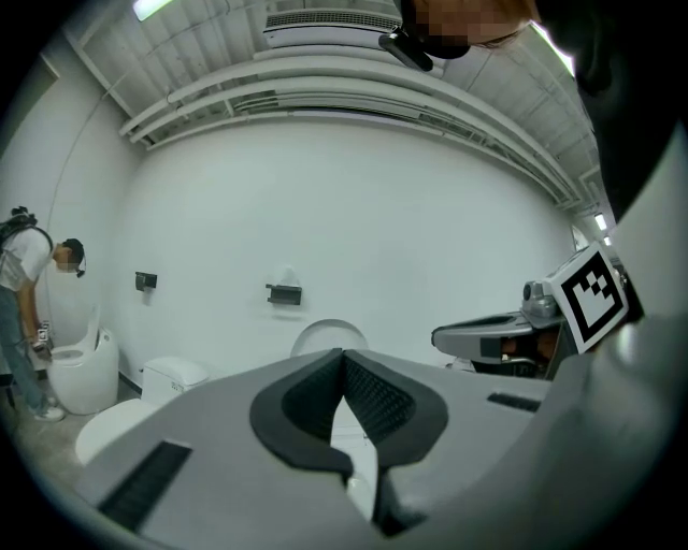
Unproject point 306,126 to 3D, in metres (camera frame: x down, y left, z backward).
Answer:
(-1.280, 0.305, -1.102)

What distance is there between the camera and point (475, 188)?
1120 millimetres

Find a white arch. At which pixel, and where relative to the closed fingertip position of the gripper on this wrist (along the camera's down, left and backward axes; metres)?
(328,335), offset (0.218, 0.068, -0.565)

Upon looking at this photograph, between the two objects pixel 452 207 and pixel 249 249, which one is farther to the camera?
pixel 452 207

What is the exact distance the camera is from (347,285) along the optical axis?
0.91m

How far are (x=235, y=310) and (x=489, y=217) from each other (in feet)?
6.72

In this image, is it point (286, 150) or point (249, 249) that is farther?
point (286, 150)

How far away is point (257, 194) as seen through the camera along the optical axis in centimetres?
96.3

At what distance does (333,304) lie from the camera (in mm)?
884

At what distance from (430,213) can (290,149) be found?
115.0 centimetres

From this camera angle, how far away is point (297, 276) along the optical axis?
895mm

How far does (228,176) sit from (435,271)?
1.64 m

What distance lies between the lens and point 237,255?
2.925 ft

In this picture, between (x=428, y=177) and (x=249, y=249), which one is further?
(x=428, y=177)

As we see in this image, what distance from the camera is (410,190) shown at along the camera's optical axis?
3.425ft

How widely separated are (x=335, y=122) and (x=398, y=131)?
57.1cm

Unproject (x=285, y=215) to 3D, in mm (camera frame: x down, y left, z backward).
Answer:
(-362, 354, -949)

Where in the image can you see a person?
(23, 310)

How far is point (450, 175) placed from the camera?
3.650 ft
